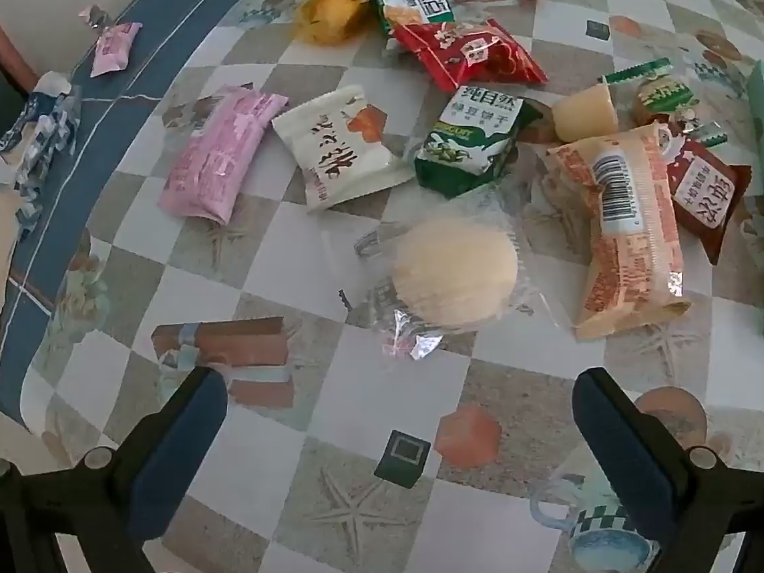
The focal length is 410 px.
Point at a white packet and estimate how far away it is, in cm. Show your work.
Pixel: (342, 145)
Edges: (298, 167), (384, 129)
Apparent span = √((384 - 298)² + (167 - 129)²) = 94 px
Physical span ≈ 6.2 cm
Distance = focal length × physical span / apparent span = 410 × 6.2 / 94 = 27.0 cm
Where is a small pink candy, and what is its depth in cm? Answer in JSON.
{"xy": [115, 49], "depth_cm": 37.2}
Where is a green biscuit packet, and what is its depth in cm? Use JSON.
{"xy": [473, 139], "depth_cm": 23.7}
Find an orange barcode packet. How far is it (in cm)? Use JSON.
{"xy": [626, 226], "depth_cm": 18.4}
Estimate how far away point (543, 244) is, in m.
0.233
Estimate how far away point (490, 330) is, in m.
0.219
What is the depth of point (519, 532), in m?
0.170
